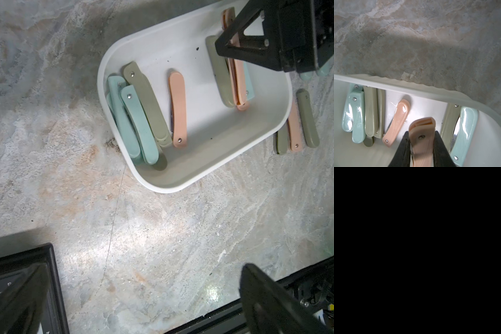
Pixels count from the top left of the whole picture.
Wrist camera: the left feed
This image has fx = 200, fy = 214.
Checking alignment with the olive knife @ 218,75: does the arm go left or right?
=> right
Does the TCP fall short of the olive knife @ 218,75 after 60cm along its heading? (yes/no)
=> no
